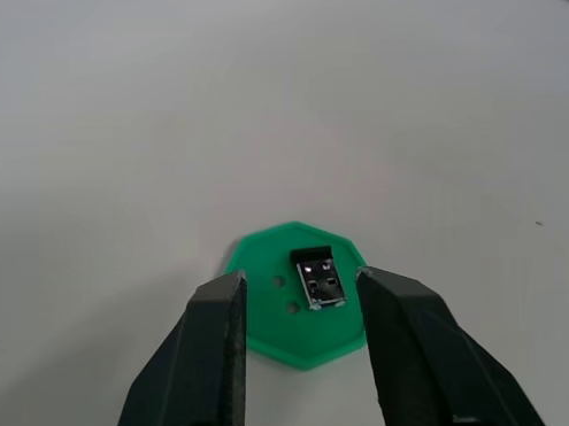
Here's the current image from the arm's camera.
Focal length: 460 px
(1) From where this photo was taken, how far away is the small metal-and-black receiver at column 316, row 278?
Solution: about 14.0cm
(2) need width of the small metal-and-black receiver at column 316, row 278
Solution: about 1.2cm
